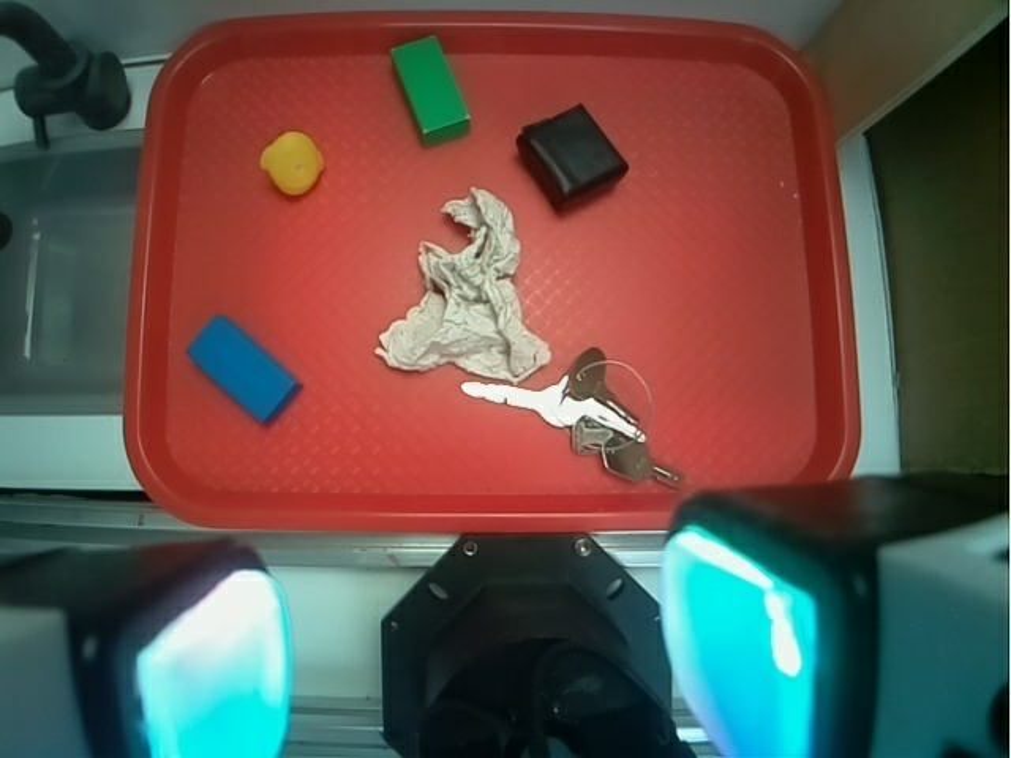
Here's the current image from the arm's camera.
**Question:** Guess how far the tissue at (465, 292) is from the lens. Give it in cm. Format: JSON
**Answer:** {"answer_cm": 26.8}

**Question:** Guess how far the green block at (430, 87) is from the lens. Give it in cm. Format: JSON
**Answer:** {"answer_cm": 29.1}

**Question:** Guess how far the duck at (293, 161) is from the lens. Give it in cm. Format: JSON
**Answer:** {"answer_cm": 27.7}

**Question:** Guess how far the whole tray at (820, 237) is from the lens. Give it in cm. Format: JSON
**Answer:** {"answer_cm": 29.2}

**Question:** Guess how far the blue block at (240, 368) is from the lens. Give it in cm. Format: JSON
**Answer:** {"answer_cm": 27.6}

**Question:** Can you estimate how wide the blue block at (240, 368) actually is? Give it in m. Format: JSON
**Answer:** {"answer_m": 0.030}

